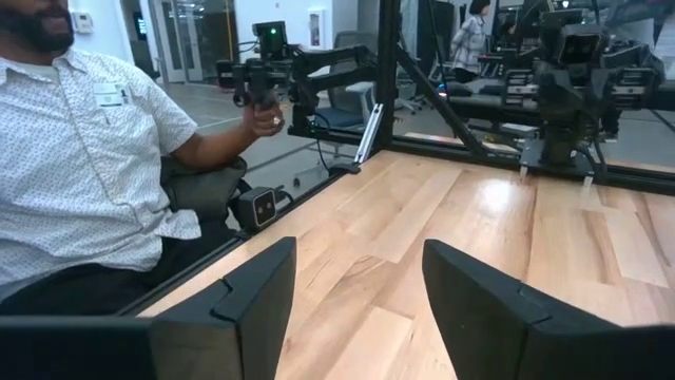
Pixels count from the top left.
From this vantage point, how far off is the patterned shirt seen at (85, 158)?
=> Estimated at 62.3 centimeters.
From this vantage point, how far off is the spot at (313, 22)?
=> Estimated at 477.3 centimeters.
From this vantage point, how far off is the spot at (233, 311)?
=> Estimated at 6.0 centimeters.
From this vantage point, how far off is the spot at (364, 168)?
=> Estimated at 70.8 centimeters.
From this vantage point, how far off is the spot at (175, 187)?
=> Estimated at 85.6 centimeters.
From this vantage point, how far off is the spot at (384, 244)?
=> Estimated at 45.4 centimeters.
